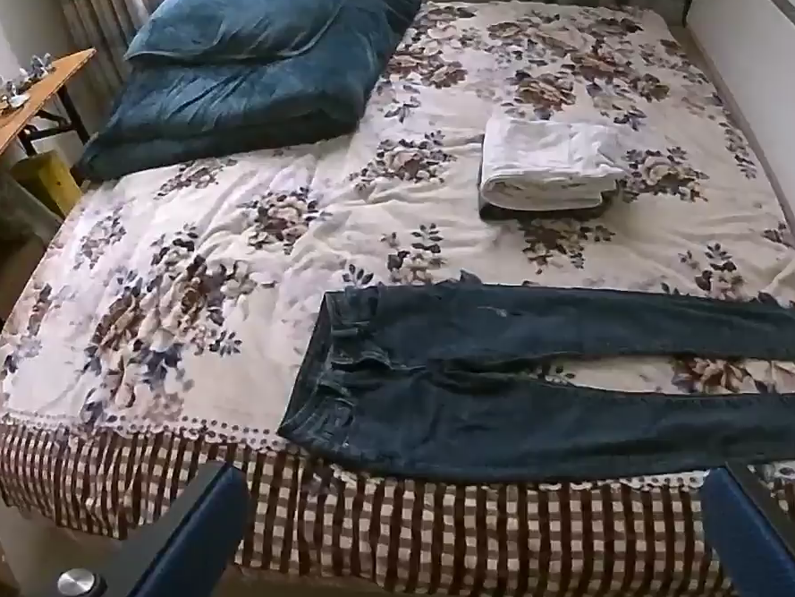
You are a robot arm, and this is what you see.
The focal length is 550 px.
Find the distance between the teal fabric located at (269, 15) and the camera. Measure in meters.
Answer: 1.275 meters.
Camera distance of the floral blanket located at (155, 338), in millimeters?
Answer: 903 millimeters.
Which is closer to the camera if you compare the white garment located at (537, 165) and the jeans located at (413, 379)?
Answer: The jeans.
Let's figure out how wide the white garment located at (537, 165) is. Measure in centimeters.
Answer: 27.5 centimeters.
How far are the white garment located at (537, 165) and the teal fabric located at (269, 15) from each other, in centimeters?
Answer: 90.2 centimeters.
